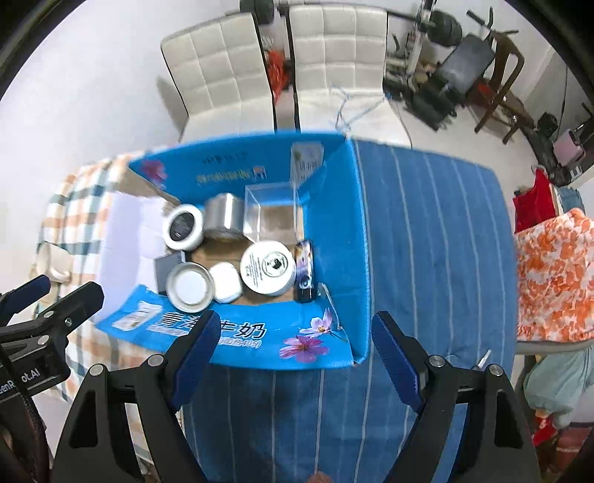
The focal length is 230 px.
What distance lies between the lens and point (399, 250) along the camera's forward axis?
1.086 feet

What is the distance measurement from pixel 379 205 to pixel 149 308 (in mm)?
386

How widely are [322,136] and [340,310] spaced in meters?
0.20

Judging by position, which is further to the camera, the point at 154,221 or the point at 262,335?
the point at 154,221

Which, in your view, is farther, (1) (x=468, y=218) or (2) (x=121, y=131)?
(2) (x=121, y=131)

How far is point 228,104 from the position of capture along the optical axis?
0.78 m

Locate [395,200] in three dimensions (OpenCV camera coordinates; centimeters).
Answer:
(16.1, -8.3, 35.1)

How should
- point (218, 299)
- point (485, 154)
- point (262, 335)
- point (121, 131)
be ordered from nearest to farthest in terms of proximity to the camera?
point (262, 335), point (218, 299), point (121, 131), point (485, 154)

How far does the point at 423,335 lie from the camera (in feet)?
0.98

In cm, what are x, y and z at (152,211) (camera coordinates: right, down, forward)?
(-25.4, -6.7, 34.0)

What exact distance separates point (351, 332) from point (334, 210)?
14.5 cm

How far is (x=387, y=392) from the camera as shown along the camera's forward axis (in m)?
0.28

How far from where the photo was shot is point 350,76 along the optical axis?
680 mm

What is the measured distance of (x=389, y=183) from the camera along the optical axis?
359mm

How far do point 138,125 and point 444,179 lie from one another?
1008 mm

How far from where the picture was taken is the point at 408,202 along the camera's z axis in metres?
0.35

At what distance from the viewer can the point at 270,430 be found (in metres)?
0.27

